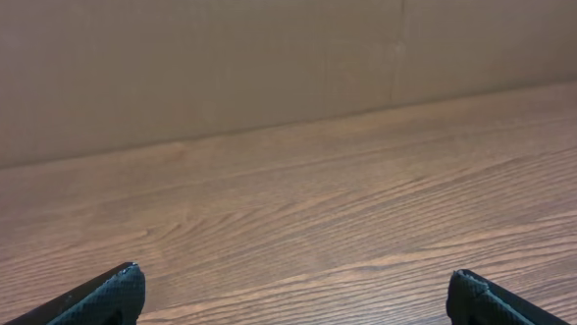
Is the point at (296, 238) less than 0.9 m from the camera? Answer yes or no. yes
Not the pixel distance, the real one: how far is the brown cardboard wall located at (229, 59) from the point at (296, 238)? 0.344 m
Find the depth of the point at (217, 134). 0.623 m
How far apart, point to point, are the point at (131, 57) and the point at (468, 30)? 0.623 m
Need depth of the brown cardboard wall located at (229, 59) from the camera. 0.553 m
